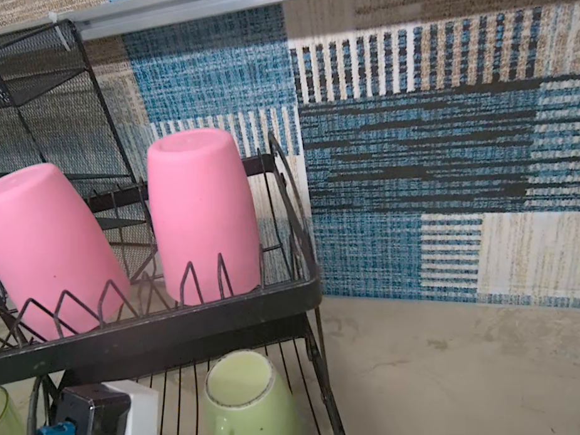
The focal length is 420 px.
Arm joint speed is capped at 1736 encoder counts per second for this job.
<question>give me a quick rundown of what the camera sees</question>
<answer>Two pink cups are upside down on the upper tier of a black wire dish rack, with a green mug lower down. Behind the rack is a wall covered in a blue, beige and white patchwork pattern. The counter below is a pale stone-like surface.</answer>
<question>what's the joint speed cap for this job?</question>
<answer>1736 encoder counts per second</answer>
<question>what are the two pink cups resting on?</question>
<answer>the upper tier of the black rack</answer>
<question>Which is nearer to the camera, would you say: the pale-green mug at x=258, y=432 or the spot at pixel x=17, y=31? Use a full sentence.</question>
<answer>Depth-wise, of the pale-green mug at x=258, y=432 and the spot at pixel x=17, y=31, the nearer is the pale-green mug at x=258, y=432.</answer>
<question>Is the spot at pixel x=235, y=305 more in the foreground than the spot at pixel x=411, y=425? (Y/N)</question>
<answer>Y</answer>
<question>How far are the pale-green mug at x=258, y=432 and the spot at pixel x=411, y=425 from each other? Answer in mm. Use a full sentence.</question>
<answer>distance from the pale-green mug at x=258, y=432 to the spot at pixel x=411, y=425 is roughly 182 mm</answer>
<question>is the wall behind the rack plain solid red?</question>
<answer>no, it's a blue, beige and white patchwork</answer>
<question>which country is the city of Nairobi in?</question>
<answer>Kenya</answer>
